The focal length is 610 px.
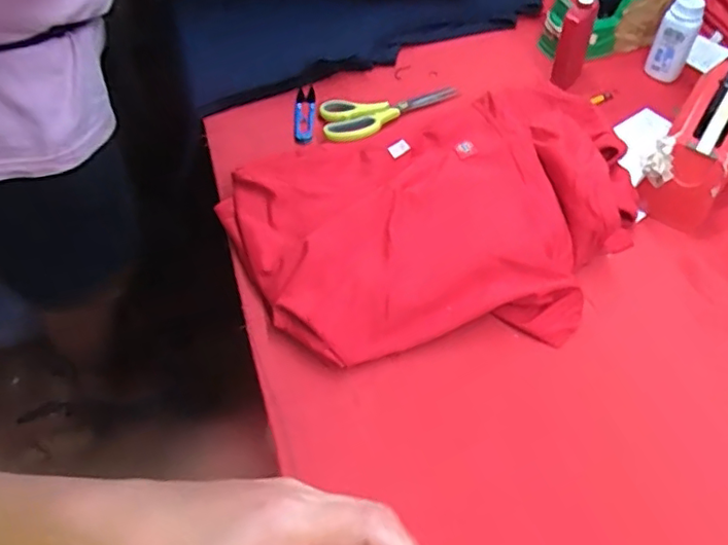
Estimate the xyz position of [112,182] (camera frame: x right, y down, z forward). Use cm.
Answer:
(-30.0, -10.8, 74.3)

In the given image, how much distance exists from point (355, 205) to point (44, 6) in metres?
0.36

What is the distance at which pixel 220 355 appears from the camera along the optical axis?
1.57 m

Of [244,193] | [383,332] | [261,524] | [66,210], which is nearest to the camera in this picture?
[261,524]

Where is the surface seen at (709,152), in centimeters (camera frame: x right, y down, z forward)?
(33.1, -11.5, 56.3)

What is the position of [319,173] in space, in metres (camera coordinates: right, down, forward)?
(-0.045, -0.104, 0.638)

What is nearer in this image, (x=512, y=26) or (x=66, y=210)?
(x=66, y=210)

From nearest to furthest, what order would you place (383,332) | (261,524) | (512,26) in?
(261,524) < (383,332) < (512,26)

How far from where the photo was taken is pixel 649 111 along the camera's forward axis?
72.3 centimetres

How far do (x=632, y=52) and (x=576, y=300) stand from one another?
450mm

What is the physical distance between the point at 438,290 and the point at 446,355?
0.188 ft

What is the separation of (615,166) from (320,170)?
1.024 ft

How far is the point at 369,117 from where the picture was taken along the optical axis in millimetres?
706

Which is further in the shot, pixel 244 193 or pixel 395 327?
pixel 244 193

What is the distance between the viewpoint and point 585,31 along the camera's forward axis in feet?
2.33

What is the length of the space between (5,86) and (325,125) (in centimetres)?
32.8

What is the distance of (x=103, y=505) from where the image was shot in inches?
10.95

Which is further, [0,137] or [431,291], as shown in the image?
[0,137]

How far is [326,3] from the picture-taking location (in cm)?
113.8

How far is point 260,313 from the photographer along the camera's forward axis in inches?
22.29

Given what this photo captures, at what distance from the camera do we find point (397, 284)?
538 mm

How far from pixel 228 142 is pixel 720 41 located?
0.67m

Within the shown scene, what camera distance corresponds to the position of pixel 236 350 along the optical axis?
157.1cm
